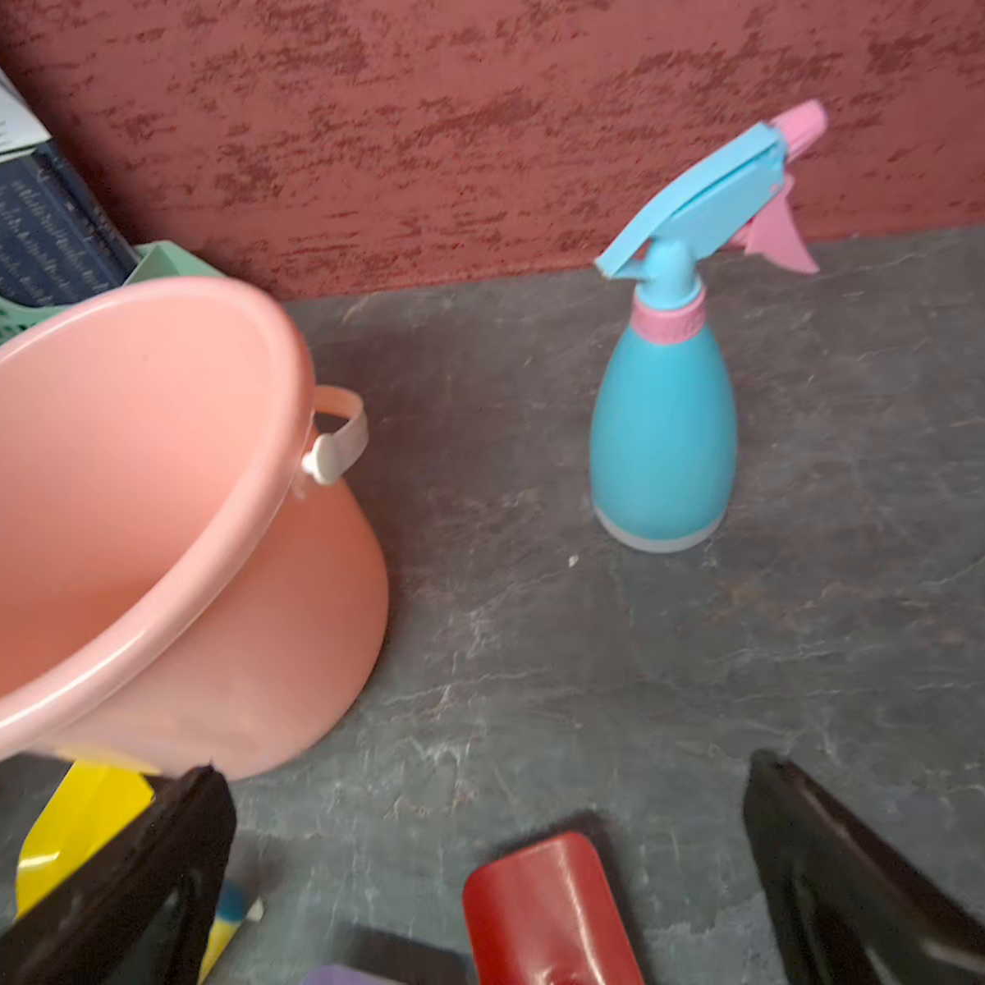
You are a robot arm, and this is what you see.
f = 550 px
Q: The pink bucket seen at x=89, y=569, left of the hand or right of it?
A: Left.
Q: Horizontal alignment with the red shovel requires moving which way, left or right?
A: Right.
Q: 0.099 metres forward along the gripper axis — would that still leave it short of the pink bucket? (yes/no)
A: Yes.
